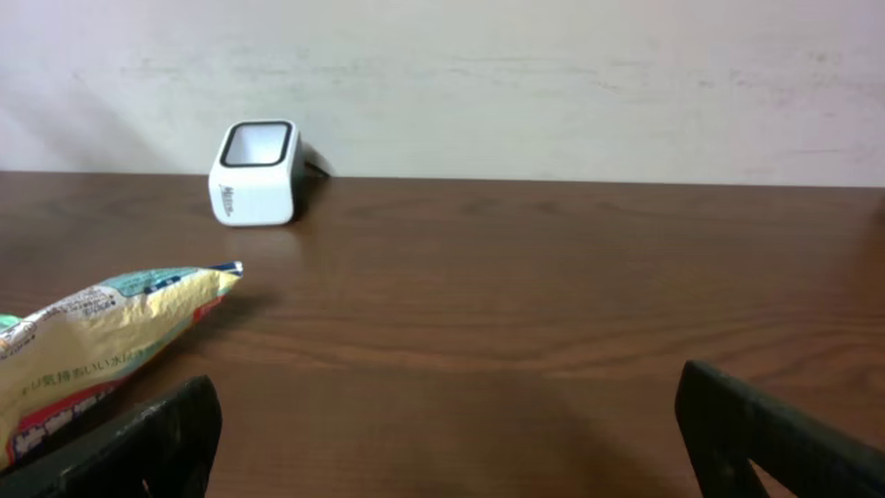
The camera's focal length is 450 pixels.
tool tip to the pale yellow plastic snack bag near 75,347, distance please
25.5 cm.
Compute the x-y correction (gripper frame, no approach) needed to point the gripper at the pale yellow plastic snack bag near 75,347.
Left 20.4 cm, down 8.3 cm.
